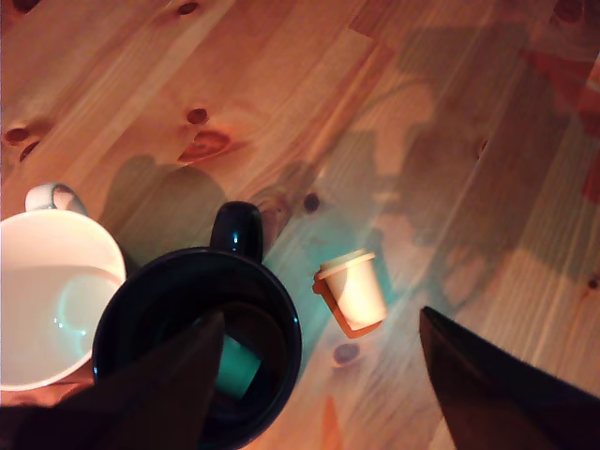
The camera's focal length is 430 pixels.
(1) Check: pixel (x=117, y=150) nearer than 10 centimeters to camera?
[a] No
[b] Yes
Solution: a
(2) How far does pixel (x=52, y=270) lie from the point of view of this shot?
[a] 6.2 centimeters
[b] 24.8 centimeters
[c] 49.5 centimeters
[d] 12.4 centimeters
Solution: b
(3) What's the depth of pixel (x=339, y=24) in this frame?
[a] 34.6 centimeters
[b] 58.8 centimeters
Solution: a
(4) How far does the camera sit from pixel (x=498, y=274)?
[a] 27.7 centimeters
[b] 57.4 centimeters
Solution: a
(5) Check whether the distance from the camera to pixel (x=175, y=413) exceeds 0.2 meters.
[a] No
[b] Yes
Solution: a
